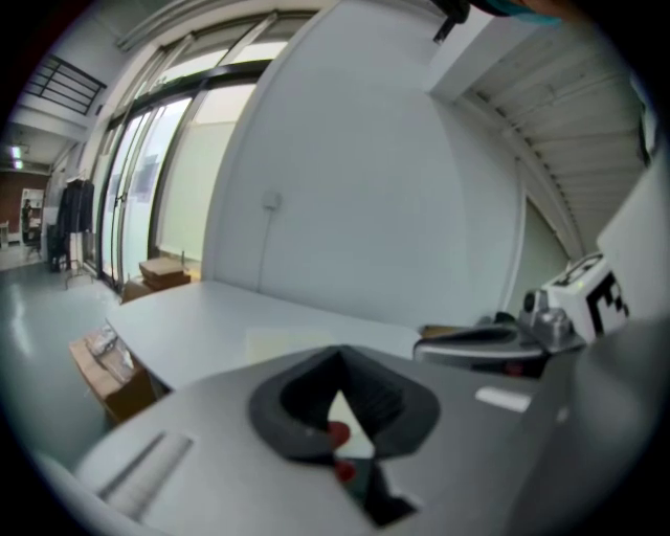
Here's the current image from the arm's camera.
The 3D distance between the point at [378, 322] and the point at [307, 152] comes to 0.980 meters.
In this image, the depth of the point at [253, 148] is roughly 0.710 meters.
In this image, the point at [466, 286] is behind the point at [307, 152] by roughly 0.188 meters.
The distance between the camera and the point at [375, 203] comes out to 0.803 meters.
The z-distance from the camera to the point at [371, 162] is 0.770 meters.
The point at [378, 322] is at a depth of 0.759 meters.
